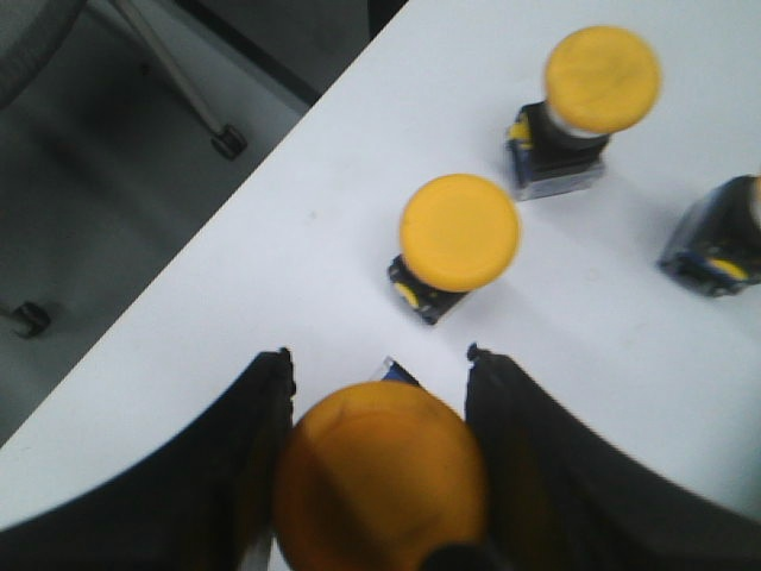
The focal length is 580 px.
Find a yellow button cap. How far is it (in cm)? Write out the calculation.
Pixel: (382, 475)
Edges: (276, 476), (485, 476)
Apparent size = 485 - 276 = 209 px
True size ≈ 3.7 cm
Distance from the camera = focal length × true size / apparent size = 580 × 3.7 / 209 = 10.3 cm
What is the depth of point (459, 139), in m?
0.271
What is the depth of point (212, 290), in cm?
25.5
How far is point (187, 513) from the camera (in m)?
0.065
